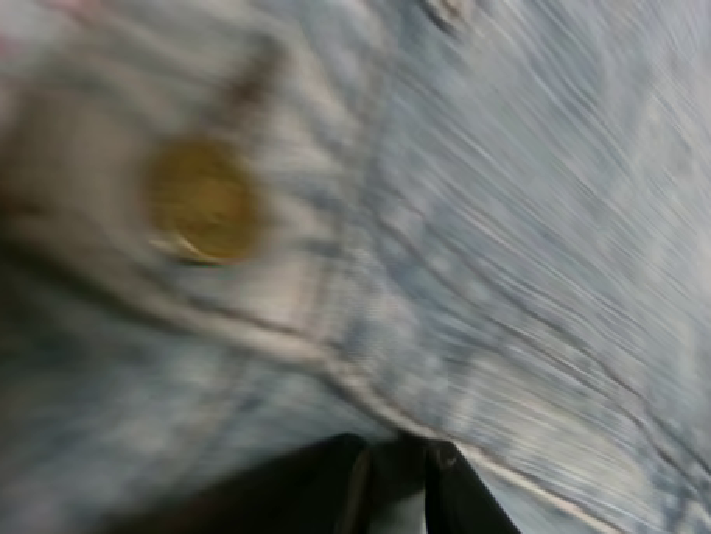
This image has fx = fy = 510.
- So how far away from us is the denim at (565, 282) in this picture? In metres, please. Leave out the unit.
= 0.138
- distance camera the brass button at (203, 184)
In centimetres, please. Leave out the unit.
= 8.0
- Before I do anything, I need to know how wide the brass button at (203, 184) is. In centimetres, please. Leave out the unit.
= 1.7
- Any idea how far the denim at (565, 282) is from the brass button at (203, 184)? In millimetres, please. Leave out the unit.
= 97
